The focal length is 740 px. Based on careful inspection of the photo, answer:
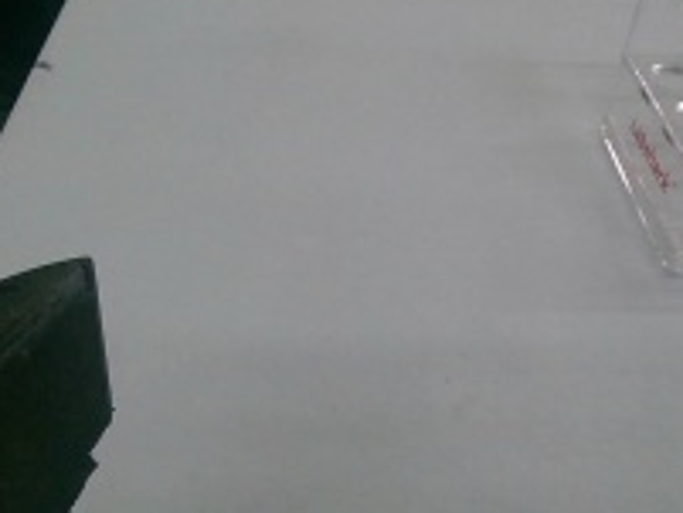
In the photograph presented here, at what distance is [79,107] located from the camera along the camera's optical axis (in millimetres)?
294

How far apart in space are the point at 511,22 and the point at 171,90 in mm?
162

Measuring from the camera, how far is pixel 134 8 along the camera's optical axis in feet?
1.154

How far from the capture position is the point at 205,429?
0.625ft

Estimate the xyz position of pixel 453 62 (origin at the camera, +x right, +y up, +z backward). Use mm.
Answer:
(49, 84, -322)

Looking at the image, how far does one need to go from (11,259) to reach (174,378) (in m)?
0.073

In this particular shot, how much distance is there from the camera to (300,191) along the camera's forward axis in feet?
0.850

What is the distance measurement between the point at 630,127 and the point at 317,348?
0.145m

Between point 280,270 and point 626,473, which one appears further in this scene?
point 280,270

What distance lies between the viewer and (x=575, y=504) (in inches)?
6.93

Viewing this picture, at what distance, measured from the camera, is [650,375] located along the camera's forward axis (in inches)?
8.02

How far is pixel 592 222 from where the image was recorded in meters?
0.249

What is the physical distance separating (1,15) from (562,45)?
1182 millimetres

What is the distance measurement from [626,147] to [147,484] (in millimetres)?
199

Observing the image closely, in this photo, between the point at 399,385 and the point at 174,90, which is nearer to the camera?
the point at 399,385

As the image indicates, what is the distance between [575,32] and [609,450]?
225 mm

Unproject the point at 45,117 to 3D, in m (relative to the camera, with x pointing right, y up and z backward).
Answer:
(-0.113, 0.053, -0.289)

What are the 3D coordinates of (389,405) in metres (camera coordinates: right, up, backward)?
(0.013, -0.040, -0.196)

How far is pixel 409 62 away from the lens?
0.322 m

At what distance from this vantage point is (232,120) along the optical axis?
288mm

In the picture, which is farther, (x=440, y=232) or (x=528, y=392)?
(x=440, y=232)

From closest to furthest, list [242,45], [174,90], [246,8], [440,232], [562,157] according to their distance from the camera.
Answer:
[440,232]
[562,157]
[174,90]
[242,45]
[246,8]

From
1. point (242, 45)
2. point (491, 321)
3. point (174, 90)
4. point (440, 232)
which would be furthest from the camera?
point (242, 45)
